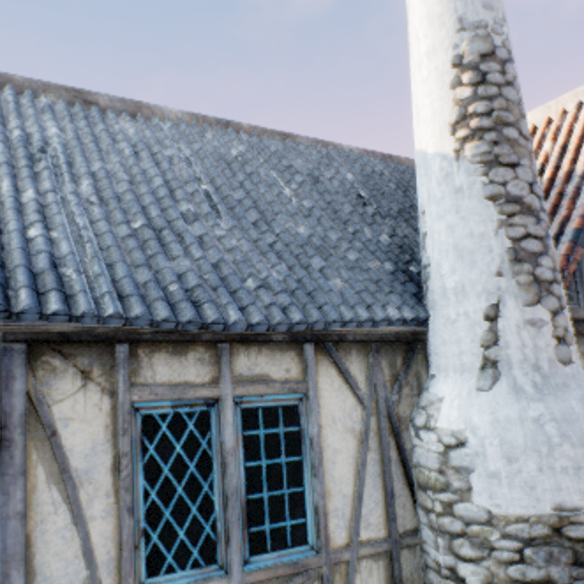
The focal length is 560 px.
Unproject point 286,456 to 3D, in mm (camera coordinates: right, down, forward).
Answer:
(-68, 1388, 4769)

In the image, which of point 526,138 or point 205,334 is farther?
point 526,138

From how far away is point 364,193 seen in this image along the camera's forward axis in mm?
7552

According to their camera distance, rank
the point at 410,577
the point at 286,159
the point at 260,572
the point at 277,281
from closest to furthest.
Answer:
1. the point at 260,572
2. the point at 277,281
3. the point at 410,577
4. the point at 286,159

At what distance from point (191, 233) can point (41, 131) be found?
6.50 feet

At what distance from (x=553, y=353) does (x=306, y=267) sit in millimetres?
2178

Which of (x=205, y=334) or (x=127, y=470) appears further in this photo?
(x=205, y=334)

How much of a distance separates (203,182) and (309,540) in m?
3.64

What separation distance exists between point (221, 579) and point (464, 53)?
16.4 feet

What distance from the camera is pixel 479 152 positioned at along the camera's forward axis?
17.2 ft

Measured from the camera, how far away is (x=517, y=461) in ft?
14.7

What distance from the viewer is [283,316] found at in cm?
441

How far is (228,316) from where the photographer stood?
13.7 ft

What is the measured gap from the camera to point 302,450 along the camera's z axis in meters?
4.87

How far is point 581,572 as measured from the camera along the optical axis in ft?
14.2

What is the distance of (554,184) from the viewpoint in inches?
274

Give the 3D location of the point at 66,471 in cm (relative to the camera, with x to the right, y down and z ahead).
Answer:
(-156, 124, 370)

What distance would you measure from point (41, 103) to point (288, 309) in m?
3.79

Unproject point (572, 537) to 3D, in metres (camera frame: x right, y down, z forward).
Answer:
(2.01, 1.79, 4.36)

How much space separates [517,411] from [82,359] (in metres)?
3.37

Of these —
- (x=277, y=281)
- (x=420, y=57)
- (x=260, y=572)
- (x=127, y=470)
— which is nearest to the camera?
(x=127, y=470)

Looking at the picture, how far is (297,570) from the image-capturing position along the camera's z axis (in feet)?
15.1

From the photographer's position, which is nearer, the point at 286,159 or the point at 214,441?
the point at 214,441
